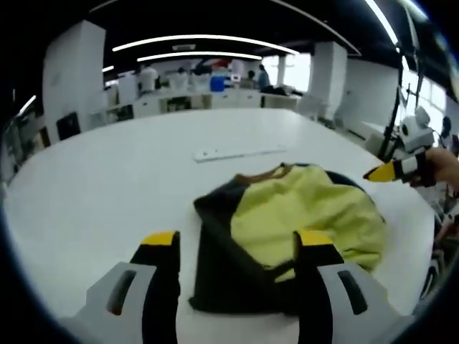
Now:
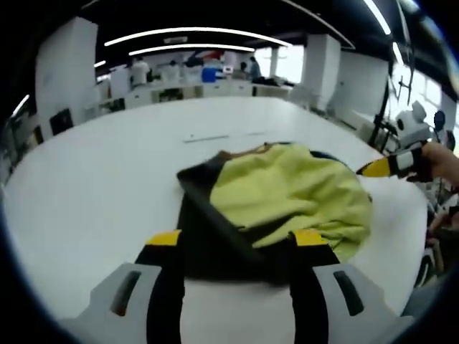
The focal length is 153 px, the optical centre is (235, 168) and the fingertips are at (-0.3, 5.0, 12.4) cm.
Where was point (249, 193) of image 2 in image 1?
[269, 223]
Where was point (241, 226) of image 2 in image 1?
[265, 265]
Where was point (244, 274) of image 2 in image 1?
[263, 307]
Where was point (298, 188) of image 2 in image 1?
[318, 217]
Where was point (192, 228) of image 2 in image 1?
[211, 261]
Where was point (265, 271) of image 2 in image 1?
[282, 303]
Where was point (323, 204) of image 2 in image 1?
[340, 233]
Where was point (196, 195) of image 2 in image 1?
[215, 227]
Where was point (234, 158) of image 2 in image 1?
[253, 183]
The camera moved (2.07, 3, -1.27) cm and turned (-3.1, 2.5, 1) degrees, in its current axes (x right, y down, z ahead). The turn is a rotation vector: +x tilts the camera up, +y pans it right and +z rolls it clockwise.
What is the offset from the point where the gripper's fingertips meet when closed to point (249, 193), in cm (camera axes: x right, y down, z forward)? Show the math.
Same point in image 1: (269, 223)
Lens distortion: too large to triangulate
Estimated depth ≈ 22.8 cm
Right of the camera = (x − centre x) × depth / focal length = (249 − 235) × 22.8 / 153 = 2.1 cm
Down from the camera = (y − centre y) × depth / focal length = (193 − 168) × 22.8 / 153 = 3.7 cm
From the fingertips = (right, down, depth) − fingertips = (2.1, 3.7, 22.8) − (-0.3, 5.0, 12.4) = (2.4, -1.3, 10.4) cm
Would closing now pinch that exact spot? no
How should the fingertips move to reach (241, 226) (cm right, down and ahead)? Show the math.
Same point in image 1: (265, 265)
Lens distortion: too large to triangulate
Estimated depth ≈ 14.8 cm
Right of the camera ≈ 0.6 cm
Down from the camera ≈ 6.0 cm
From the fingertips = (right, down, depth) − fingertips = (0.6, 6.0, 14.8) − (-0.3, 5.0, 12.4) = (0.9, 1.0, 2.4) cm
Would closing now pinch that exact spot? no
